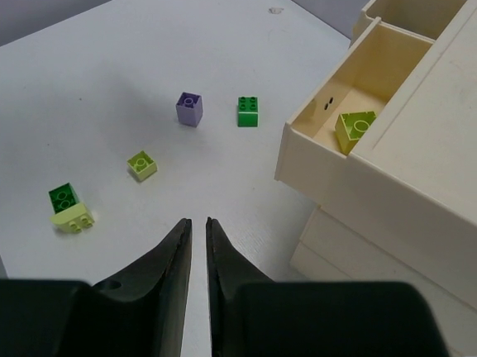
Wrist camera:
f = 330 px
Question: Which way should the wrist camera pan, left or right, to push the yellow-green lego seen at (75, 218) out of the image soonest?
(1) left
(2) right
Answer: 2

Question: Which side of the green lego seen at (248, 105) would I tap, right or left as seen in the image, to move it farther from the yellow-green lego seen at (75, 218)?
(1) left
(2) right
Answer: 1

